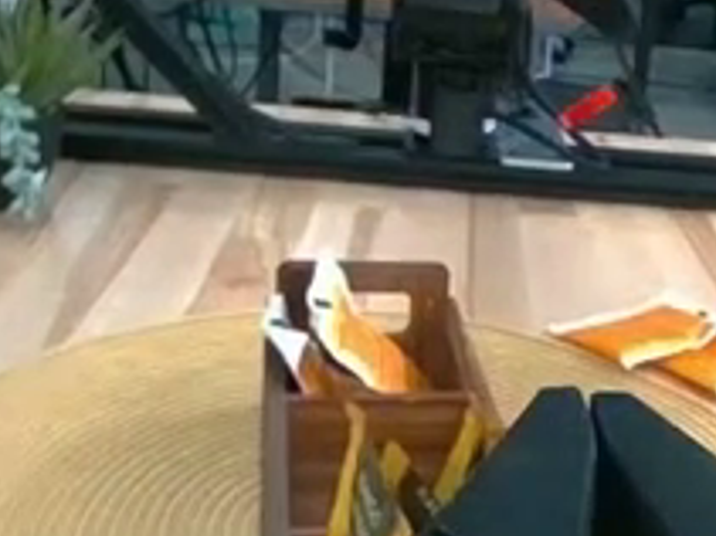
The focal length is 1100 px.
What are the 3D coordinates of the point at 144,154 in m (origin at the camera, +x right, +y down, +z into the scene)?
(-0.140, -0.077, 0.768)

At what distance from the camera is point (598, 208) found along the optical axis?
2.412 feet

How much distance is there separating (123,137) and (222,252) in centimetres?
17.7

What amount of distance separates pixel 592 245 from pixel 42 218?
32.6 centimetres

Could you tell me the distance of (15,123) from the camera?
0.634 meters

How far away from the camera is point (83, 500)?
406 millimetres

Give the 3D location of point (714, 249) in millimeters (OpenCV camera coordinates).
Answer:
(226, -12, 675)

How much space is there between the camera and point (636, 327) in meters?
0.548

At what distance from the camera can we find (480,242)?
66.2cm

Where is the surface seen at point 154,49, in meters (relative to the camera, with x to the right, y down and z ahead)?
(-0.129, -0.142, 0.740)

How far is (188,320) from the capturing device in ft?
1.796

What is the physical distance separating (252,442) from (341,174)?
34.3 centimetres

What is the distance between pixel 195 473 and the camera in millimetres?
423

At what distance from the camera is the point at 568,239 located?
67.5 cm

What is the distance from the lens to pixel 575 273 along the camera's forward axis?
62.7 cm

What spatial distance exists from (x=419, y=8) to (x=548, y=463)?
0.655 metres
